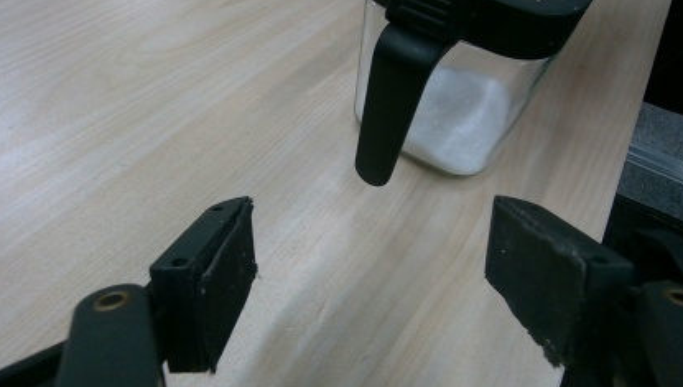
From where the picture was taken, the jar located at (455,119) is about 14.4 cm away.
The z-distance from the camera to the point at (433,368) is 12.5 cm.
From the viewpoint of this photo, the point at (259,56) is 21.5 cm away.
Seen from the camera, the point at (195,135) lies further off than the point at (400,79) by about 6.6 cm.
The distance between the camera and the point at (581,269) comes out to 6.5 cm.
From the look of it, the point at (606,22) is 26.8 cm from the camera.
